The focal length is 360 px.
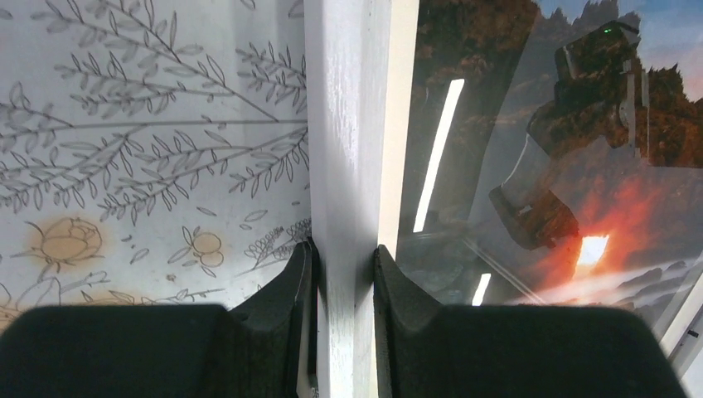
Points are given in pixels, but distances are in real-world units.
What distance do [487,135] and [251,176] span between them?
99 mm

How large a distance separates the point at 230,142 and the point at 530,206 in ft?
0.478

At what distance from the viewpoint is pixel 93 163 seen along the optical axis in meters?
0.114

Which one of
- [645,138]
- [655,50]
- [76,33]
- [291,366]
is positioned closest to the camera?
[291,366]

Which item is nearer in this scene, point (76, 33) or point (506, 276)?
point (76, 33)

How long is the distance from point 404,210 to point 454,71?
2.38 inches

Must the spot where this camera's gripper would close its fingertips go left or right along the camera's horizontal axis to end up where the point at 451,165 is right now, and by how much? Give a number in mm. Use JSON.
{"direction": "right", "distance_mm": 45}

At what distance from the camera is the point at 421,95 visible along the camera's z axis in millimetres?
136

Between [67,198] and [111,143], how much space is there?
0.082 feet

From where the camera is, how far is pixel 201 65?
111mm

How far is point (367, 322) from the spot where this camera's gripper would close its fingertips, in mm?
33

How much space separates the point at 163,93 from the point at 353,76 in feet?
0.198

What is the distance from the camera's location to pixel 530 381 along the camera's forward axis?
0.030 meters

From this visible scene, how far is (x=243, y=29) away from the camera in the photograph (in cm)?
11.0

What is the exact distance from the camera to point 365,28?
4.46 inches

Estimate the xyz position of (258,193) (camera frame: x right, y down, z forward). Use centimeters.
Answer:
(-3.6, -0.4, 13.6)

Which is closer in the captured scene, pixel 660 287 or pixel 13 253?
pixel 13 253

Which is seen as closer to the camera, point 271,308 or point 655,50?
point 271,308

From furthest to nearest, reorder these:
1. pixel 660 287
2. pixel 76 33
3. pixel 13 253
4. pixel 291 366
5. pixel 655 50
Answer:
pixel 660 287 → pixel 655 50 → pixel 13 253 → pixel 76 33 → pixel 291 366

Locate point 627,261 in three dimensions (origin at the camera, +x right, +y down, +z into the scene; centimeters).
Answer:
(17.8, 3.8, 22.9)

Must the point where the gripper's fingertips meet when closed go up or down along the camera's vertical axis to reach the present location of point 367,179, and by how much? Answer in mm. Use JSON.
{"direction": "up", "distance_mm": 27}

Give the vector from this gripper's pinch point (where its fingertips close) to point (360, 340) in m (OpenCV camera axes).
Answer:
(0.005, 0.040, 0.002)

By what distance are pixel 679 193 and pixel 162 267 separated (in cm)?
28.2

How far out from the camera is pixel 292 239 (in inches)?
5.89

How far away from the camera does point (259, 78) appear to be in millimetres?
118

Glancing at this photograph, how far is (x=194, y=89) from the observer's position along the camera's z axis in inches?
4.47

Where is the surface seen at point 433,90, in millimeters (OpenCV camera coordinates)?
(31, -43, 137)
